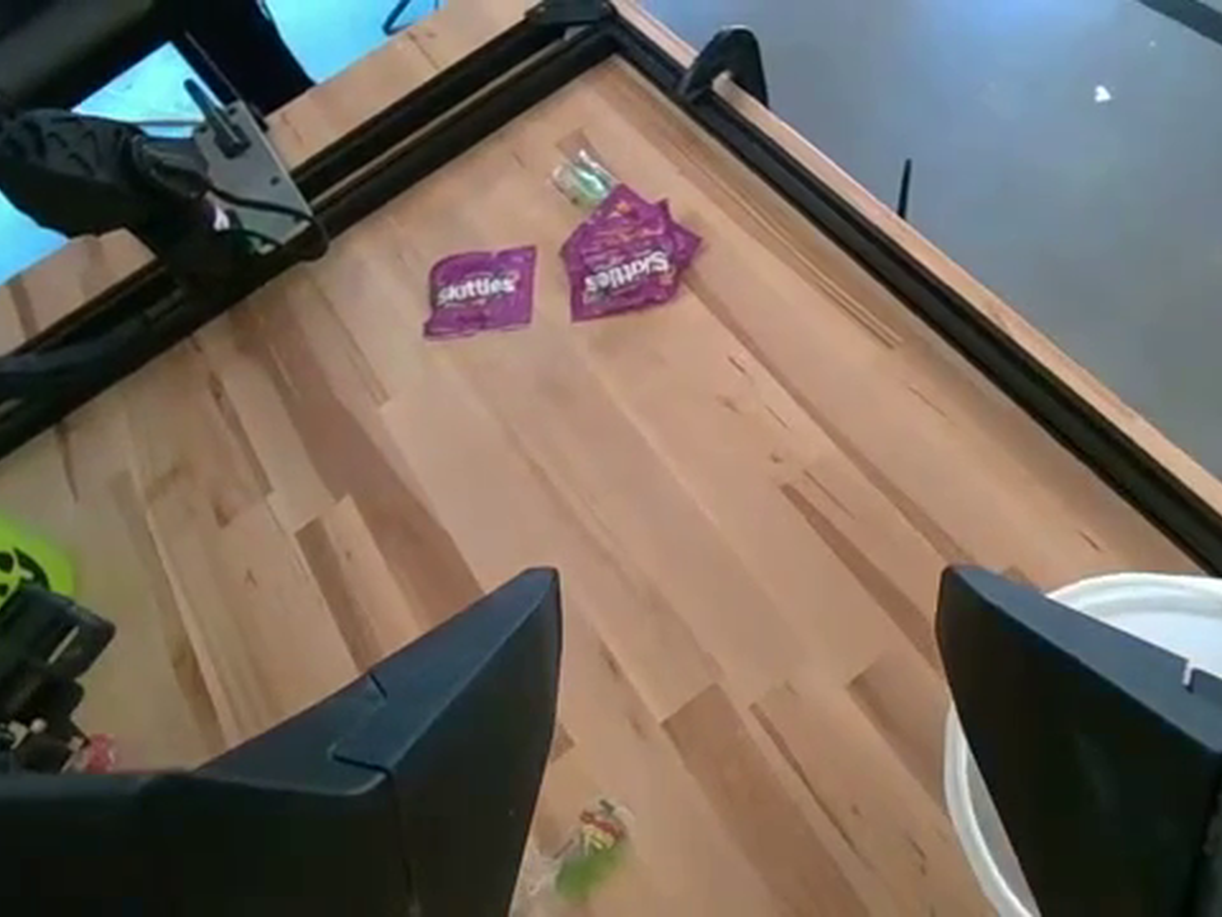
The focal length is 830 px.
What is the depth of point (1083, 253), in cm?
153.1
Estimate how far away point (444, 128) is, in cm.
66.9
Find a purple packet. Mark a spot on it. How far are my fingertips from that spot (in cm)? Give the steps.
Where the fingertips would meet: pixel (767, 599), depth ≈ 10.9 cm
Purple packet: pixel (482, 281), depth ≈ 60.6 cm
Ahead = object depth − fingertip depth = 60.6 − 10.9 = 49.7 cm
Right of the fingertips ≈ -16.2 cm
Down from the fingertips ≈ -14.9 cm
Total distance = √(ahead² + right² + down²) = √(49.7² + (-16.2)² + (-14.9)²) = 54.4 cm
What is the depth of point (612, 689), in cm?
45.8
